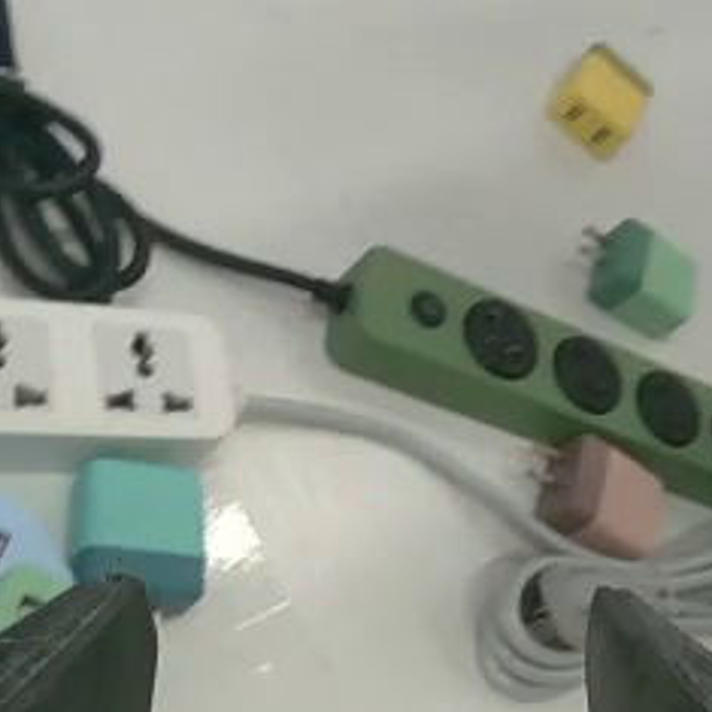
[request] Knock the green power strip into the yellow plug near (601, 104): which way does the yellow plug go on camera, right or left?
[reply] Right
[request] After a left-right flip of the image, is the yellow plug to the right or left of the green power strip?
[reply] Left
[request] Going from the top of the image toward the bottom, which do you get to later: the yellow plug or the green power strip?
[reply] The green power strip
